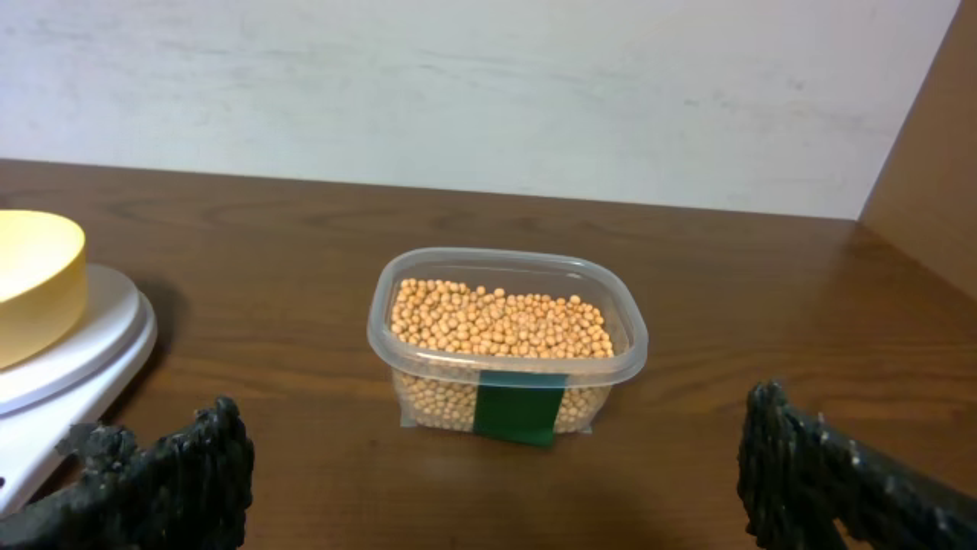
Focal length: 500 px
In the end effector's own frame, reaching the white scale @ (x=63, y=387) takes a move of 22.9 cm to the left, 9.6 cm down and 14.3 cm forward.
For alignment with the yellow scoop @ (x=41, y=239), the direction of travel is left.
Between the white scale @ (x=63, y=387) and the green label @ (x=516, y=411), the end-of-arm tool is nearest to the green label.
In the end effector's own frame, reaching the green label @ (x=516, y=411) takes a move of 1.8 cm to the right, 11.5 cm down and 14.9 cm forward.
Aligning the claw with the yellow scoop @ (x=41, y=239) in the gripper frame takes 27.6 cm to the left and 3.7 cm down.
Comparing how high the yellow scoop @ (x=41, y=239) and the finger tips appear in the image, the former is higher.
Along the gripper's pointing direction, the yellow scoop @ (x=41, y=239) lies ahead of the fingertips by 21.2 cm.
